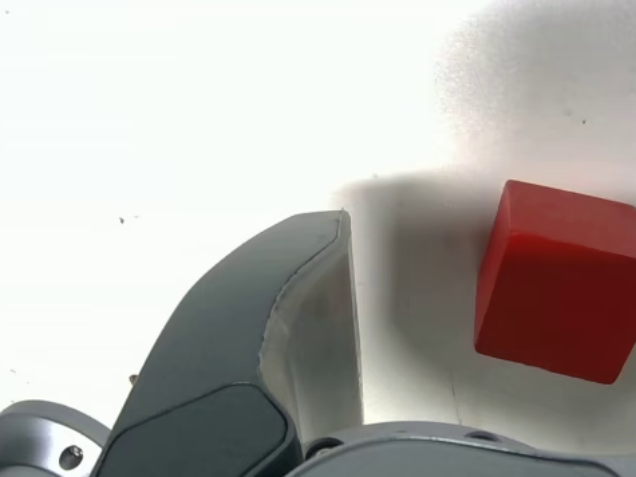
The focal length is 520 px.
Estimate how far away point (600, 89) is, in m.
0.146
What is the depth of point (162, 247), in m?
0.210
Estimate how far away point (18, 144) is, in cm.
20.3
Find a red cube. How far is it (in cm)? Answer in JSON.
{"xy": [567, 282], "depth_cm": 13.5}
